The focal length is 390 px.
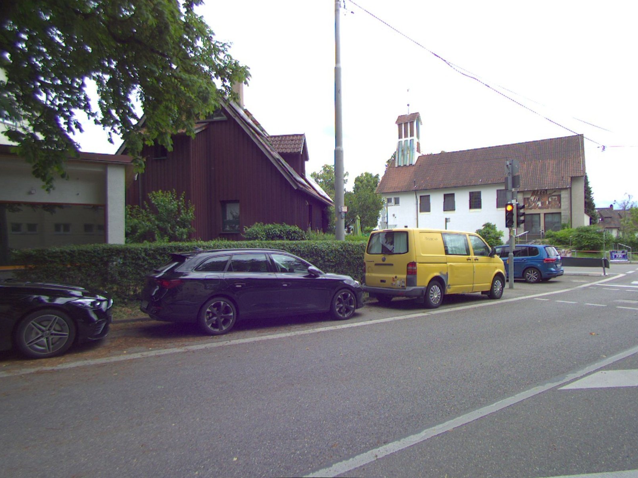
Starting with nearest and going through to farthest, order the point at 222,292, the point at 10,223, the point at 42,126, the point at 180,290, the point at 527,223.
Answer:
the point at 180,290 → the point at 222,292 → the point at 42,126 → the point at 10,223 → the point at 527,223

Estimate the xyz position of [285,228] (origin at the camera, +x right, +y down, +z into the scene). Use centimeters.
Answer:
(-138, -42, 1594)

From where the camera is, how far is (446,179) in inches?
2037

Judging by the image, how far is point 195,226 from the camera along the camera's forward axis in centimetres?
1640

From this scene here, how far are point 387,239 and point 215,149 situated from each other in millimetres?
9848

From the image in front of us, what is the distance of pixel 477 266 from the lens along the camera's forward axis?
10949 millimetres

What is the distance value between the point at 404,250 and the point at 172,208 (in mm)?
9015

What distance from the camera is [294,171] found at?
19.6 m

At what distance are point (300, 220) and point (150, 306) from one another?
1159 centimetres

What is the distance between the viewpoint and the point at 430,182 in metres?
52.7

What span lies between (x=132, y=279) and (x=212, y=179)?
925 centimetres

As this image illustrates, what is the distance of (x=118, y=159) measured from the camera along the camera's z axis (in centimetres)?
1259

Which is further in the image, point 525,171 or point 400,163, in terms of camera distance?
point 400,163

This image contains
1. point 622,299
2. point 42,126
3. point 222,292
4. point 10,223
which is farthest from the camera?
point 10,223

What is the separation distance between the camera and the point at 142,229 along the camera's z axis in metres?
14.8

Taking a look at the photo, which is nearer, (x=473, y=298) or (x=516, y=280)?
(x=473, y=298)

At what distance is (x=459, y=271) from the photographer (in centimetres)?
1038

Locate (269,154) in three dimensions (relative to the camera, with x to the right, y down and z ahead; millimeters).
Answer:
(-2063, -3367, 16387)

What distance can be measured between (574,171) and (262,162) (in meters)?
41.3

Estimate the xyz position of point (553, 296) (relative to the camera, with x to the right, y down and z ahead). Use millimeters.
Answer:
(6598, 1577, 11035)

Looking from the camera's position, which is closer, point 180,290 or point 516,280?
point 180,290

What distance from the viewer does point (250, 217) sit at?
665 inches

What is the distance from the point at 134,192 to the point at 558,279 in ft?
59.1
